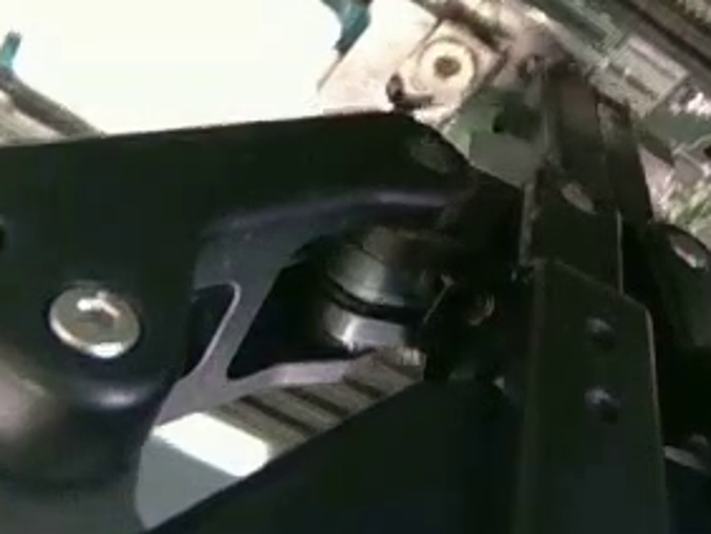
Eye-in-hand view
Operator: Along the viewing direction, how far away is point 439,341? Tell me briefly.
Robot: About 4.5 inches from the camera.
Operator: How far off is point 439,341 from point 374,3? Tell me briefly.
Robot: Roughly 2.2 inches in a straight line.
Operator: Which one is deeper in the image, point 412,462 or point 465,41? Answer in a sentence.
Robot: I'd go with point 465,41.
Operator: Tell me: point 374,3 or point 119,474, which is nearer the camera? Answer in a sentence.
Robot: That's point 119,474.
Operator: What distance is point 94,381 from the camera at? Tell me briefly.
Robot: Around 2.8 inches.
Operator: I want to know how far point 387,240 is from the camera. Tell me briefly.
Robot: 4.3 inches from the camera.
Operator: What's the straight distance from point 387,240 over to point 94,381? Tell me briefly.
Robot: Close to 1.8 inches.
Operator: Estimate the distance that separates point 119,474 and point 412,462. Tell me briefly.
Robot: Around 0.8 inches.
